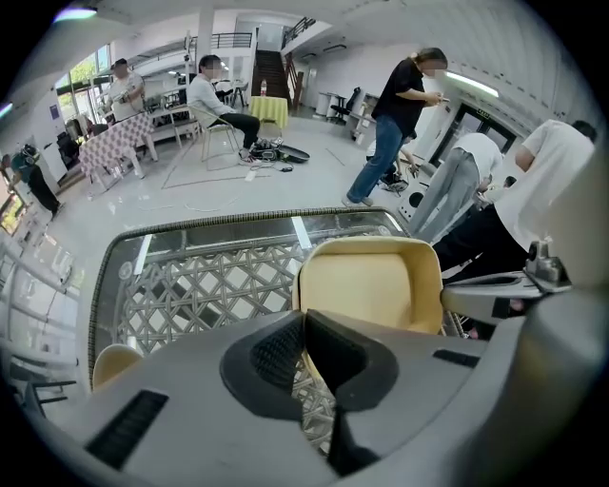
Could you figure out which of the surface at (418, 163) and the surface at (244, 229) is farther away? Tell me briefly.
The surface at (418, 163).
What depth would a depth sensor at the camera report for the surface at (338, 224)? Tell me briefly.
Looks like 279 mm.
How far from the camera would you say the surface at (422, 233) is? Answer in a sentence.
It's 1157 mm away.
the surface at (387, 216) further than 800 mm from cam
nope
